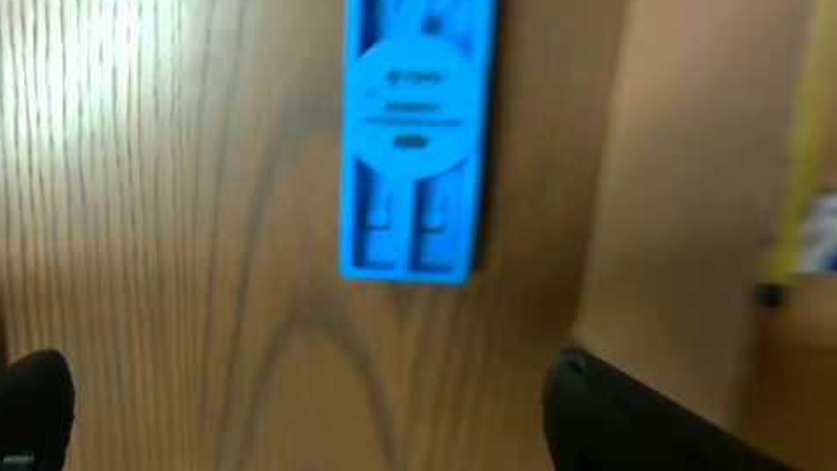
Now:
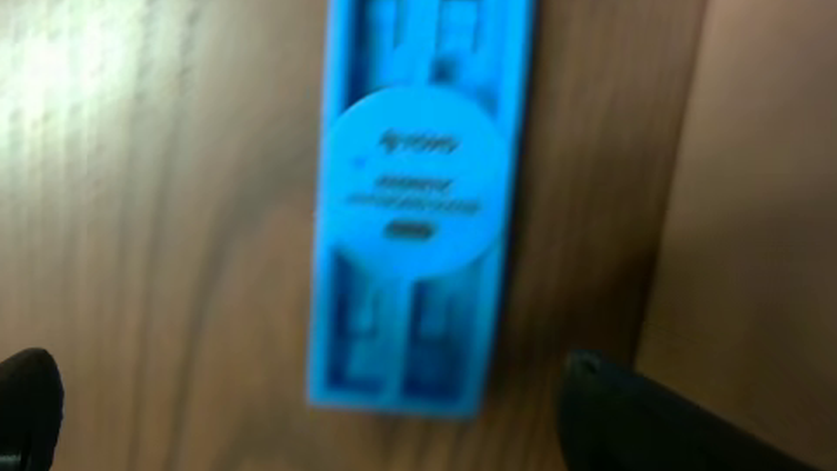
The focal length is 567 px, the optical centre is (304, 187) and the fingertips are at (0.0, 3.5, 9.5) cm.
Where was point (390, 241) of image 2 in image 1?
[396, 151]
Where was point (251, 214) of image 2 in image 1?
[293, 140]
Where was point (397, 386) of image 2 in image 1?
[406, 262]
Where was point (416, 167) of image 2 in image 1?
[414, 95]
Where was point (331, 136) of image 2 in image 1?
[351, 74]
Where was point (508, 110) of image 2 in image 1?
[481, 51]
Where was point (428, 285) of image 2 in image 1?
[426, 182]
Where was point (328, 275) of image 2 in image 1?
[352, 177]
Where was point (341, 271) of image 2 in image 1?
[362, 174]
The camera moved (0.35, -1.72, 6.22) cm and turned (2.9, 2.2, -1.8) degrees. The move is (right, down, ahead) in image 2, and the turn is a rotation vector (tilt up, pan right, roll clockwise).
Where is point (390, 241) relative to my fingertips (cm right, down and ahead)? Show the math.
Same point in image 1: (396, 151)
Lens distortion: small
Corrected for the turn = (396, 151) rotated by (-2.9, -2.2, 1.8) degrees = (374, 182)
Parallax in y = 182 − 241 = -59 px
Pixels from centre = 182 − 187 = -5 px
Depth = (focal length × move down − pixels from centre × move ahead) / parallax = (567 × (-1.72) − (-5) × 6.22) / (-59) = (-975.24 − (-31.1)) / (-59) = -944.14 / (-59) = 16.0 cm
Right of the camera = (x − centre x) × depth / focal length = (390 − 304) × 16.0 / 567 = 2.4 cm
Down from the camera = (y − centre y) × depth / focal length = (241 − 187) × 16.0 / 567 = 1.5 cm
From the fingertips = (right, down, depth) − fingertips = (2.4, 1.5, 16.0) − (0.0, 3.5, 9.5) = (2.4, -2.0, 6.5) cm
Between the fingers? no
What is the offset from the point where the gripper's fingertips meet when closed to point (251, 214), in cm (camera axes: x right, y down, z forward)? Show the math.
Same point in image 1: (293, 140)
Lens distortion: small
Corrected for the turn = (293, 140) rotated by (-2.9, -2.2, 1.8) degrees = (272, 168)
Parallax in y = 168 − 214 = -46 px
Pixels from centre = 168 − 187 = -19 px
Depth = (focal length × move down − pixels from centre × move ahead) / parallax = (567 × (-1.72) − (-19) × 6.22) / (-46) = (-975.24 − (-118.18)) / (-46) = -857.06 / (-46) = 18.6 cm
Right of the camera = (x − centre x) × depth / focal length = (251 − 304) × 18.6 / 567 = -1.7 cm
Down from the camera = (y − centre y) × depth / focal length = (214 − 187) × 18.6 / 567 = 0.9 cm
From the fingertips = (right, down, depth) − fingertips = (-1.7, 0.9, 18.6) − (0.0, 3.5, 9.5) = (-1.7, -2.6, 9.1) cm
Between the fingers? no
